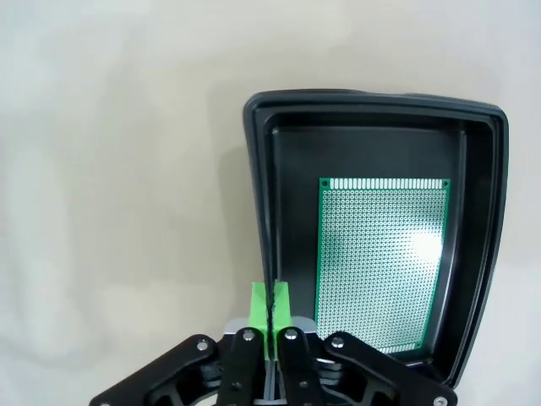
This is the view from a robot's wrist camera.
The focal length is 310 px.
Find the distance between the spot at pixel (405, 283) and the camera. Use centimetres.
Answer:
16.1
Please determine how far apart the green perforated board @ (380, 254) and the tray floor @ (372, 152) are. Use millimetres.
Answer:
55
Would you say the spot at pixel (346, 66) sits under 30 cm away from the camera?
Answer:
Yes
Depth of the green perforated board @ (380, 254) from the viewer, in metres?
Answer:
0.157
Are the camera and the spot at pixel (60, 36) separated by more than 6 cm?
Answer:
Yes
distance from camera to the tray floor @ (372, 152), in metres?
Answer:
0.145
